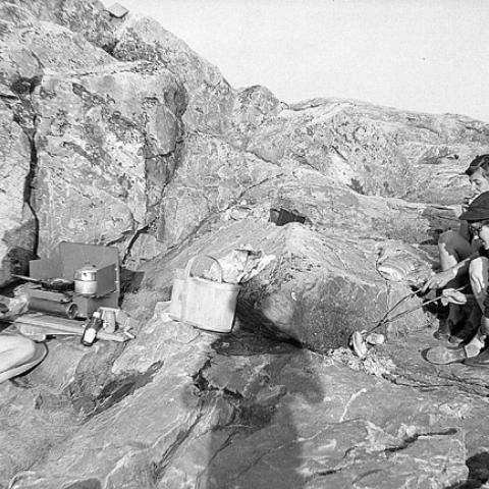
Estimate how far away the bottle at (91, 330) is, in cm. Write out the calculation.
Endpoints: (100, 309), (84, 346)
Actual size ≈ 41.5 cm
Size in pixels = √((100 - 84)² + (346 - 309)²) = 40 px
Focal length ≈ 460 px
Depth = focal length · actual size / size in pixels = 460 · 41.5 / 40 = 477.2 cm
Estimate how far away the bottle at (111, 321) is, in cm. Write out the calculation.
Endpoints: (110, 309), (110, 333)
Actual size ≈ 26.2 cm
Size in pixels = 333 - 309 = 24 px
Depth = focal length · actual size / size in pixels = 460 · 26.2 / 24 = 502.2 cm
